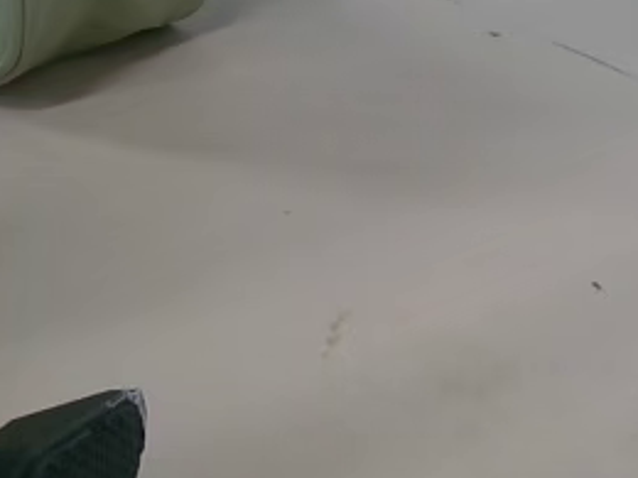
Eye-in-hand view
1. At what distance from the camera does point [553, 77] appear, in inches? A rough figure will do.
14
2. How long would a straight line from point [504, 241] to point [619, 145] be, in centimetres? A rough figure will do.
7
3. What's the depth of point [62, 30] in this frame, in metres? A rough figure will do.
0.31
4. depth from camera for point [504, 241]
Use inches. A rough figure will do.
10
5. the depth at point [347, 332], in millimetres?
234
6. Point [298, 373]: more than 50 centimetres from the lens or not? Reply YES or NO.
NO
